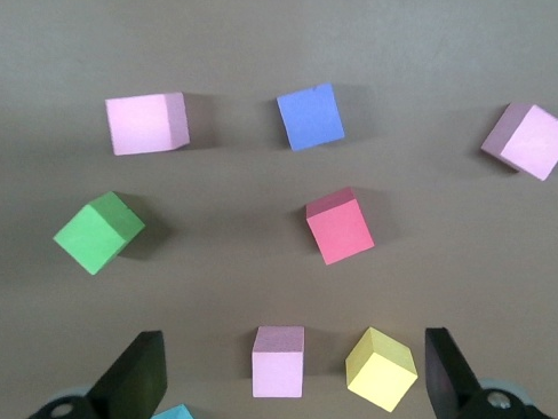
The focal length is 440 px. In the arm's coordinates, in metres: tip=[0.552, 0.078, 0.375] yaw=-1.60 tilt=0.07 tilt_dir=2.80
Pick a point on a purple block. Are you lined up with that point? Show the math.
Purple block: pixel (278, 355)
Spot straight below the gripper: (320, 166)
Error right in the image ≈ -0.050 m
Error up in the image ≈ -0.216 m
Image right, in the arm's axes = (cos(yaw), sin(yaw)) = (cos(-1.60), sin(-1.60)) = (-0.029, -1.000)
Image up, in the arm's axes = (-sin(yaw), cos(yaw)) = (1.000, -0.029)
Move = error right · image right + error up · image up = -0.050 · (-0.029, -1.000) + (-0.216) · (1.000, -0.029) = (-0.215, 0.056) m
Target = tip + move = (0.552, 0.078) + (-0.215, 0.056) = (0.337, 0.134) m
Distance to move = √((-0.215)² + 0.056²) = 0.222 m
Lined up (within 0.02 m)? 0.222 ≥ 0.02, so no
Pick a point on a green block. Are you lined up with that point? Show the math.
Green block: pixel (95, 236)
Spot straight below the gripper: (320, 166)
Error right in the image ≈ -0.249 m
Error up in the image ≈ -0.066 m
Image right, in the arm's axes = (cos(yaw), sin(yaw)) = (cos(-1.60), sin(-1.60)) = (-0.029, -1.000)
Image up, in the arm's axes = (-sin(yaw), cos(yaw)) = (1.000, -0.029)
Move = error right · image right + error up · image up = -0.249 · (-0.029, -1.000) + (-0.066) · (1.000, -0.029) = (-0.059, 0.251) m
Target = tip + move = (0.552, 0.078) + (-0.059, 0.251) = (0.493, 0.329) m
Distance to move = √((-0.059)² + 0.251²) = 0.258 m
Lined up (within 0.02 m)? 0.258 ≥ 0.02, so no
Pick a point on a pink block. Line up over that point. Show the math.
Pink block: pixel (526, 139)
Spot straight below the gripper: (320, 166)
Error right in the image ≈ 0.222 m
Error up in the image ≈ 0.037 m
Image right, in the arm's axes = (cos(yaw), sin(yaw)) = (cos(-1.60), sin(-1.60)) = (-0.029, -1.000)
Image up, in the arm's axes = (-sin(yaw), cos(yaw)) = (1.000, -0.029)
Move = error right · image right + error up · image up = 0.222 · (-0.029, -1.000) + 0.037 · (1.000, -0.029) = (0.031, -0.223) m
Target = tip + move = (0.552, 0.078) + (0.031, -0.223) = (0.583, -0.145) m
Distance to move = √(0.031² + (-0.223)²) = 0.225 m
Lined up to begin with (within 0.02 m)? 0.225 ≥ 0.02, so no
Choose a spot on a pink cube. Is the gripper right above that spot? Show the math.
Pink cube: pixel (336, 219)
Spot straight below the gripper: (320, 166)
Error right in the image ≈ 0.019 m
Error up in the image ≈ -0.049 m
Image right, in the arm's axes = (cos(yaw), sin(yaw)) = (cos(-1.60), sin(-1.60)) = (-0.029, -1.000)
Image up, in the arm's axes = (-sin(yaw), cos(yaw)) = (1.000, -0.029)
Move = error right · image right + error up · image up = 0.019 · (-0.029, -1.000) + (-0.049) · (1.000, -0.029) = (-0.050, -0.018) m
Target = tip + move = (0.552, 0.078) + (-0.050, -0.018) = (0.502, 0.060) m
Distance to move = √((-0.050)² + (-0.018)²) = 0.053 m
Lined up (within 0.02 m)? 0.053 ≥ 0.02, so no
